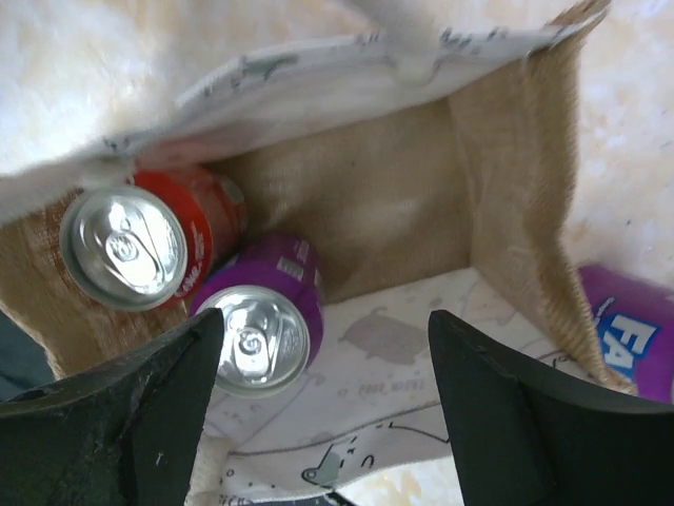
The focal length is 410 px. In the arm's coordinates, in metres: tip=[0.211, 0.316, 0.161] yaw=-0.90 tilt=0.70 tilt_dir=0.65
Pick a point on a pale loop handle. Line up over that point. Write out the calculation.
Pale loop handle: at (415, 46)
Where the gripper would land: (326, 249)
Error right in the image ≈ 0.026 m
Error up in the image ≈ 0.086 m
Image right, in the arm's axes = (cos(yaw), sin(yaw)) = (cos(-0.90), sin(-0.90)) = (0.622, -0.783)
Image up, in the arm's axes = (-sin(yaw), cos(yaw)) = (0.783, 0.622)
Move = error right × image right + error up × image up = 0.026 × (0.622, -0.783) + 0.086 × (0.783, 0.622) = (0.084, 0.033) m
Goal = tip + move = (0.211, 0.316) + (0.084, 0.033) = (0.295, 0.349) m
Distance to move = √(0.084² + 0.033²) = 0.090 m
Lined up already (within 0.02 m)? 0.090 ≥ 0.02, so no
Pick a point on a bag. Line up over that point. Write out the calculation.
Bag: at (411, 183)
Where the gripper would land: (326, 249)
Error right in the image ≈ 0.058 m
Error up in the image ≈ 0.046 m
Image right, in the arm's axes = (cos(yaw), sin(yaw)) = (cos(-0.90), sin(-0.90)) = (0.622, -0.783)
Image up, in the arm's axes = (-sin(yaw), cos(yaw)) = (0.783, 0.622)
Move = error right × image right + error up × image up = 0.058 × (0.622, -0.783) + 0.046 × (0.783, 0.622) = (0.072, -0.017) m
Goal = tip + move = (0.211, 0.316) + (0.072, -0.017) = (0.283, 0.299) m
Distance to move = √(0.072² + (-0.017)²) = 0.074 m
Lined up already (within 0.02 m)? 0.074 ≥ 0.02, so no
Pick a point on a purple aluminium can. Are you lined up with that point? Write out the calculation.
Purple aluminium can: at (633, 310)
Where the gripper would land: (326, 249)
Error right in the image ≈ 0.168 m
Error up in the image ≈ -0.021 m
Image right, in the arm's axes = (cos(yaw), sin(yaw)) = (cos(-0.90), sin(-0.90)) = (0.622, -0.783)
Image up, in the arm's axes = (-sin(yaw), cos(yaw)) = (0.783, 0.622)
Move = error right × image right + error up × image up = 0.168 × (0.622, -0.783) + (-0.021) × (0.783, 0.622) = (0.088, -0.145) m
Goal = tip + move = (0.211, 0.316) + (0.088, -0.145) = (0.299, 0.171) m
Distance to move = √(0.088² + (-0.145)²) = 0.170 m
Lined up (within 0.02 m)? 0.170 ≥ 0.02, so no
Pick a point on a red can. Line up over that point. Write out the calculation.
Red can: at (206, 202)
Where the gripper would land: (326, 249)
Error right in the image ≈ -0.058 m
Error up in the image ≈ 0.037 m
Image right, in the arm's axes = (cos(yaw), sin(yaw)) = (cos(-0.90), sin(-0.90)) = (0.622, -0.783)
Image up, in the arm's axes = (-sin(yaw), cos(yaw)) = (0.783, 0.622)
Move = error right × image right + error up × image up = -0.058 × (0.622, -0.783) + 0.037 × (0.783, 0.622) = (-0.007, 0.068) m
Goal = tip + move = (0.211, 0.316) + (-0.007, 0.068) = (0.204, 0.384) m
Distance to move = √((-0.007)² + 0.068²) = 0.068 m
Lined up already (within 0.02 m)? 0.068 ≥ 0.02, so no
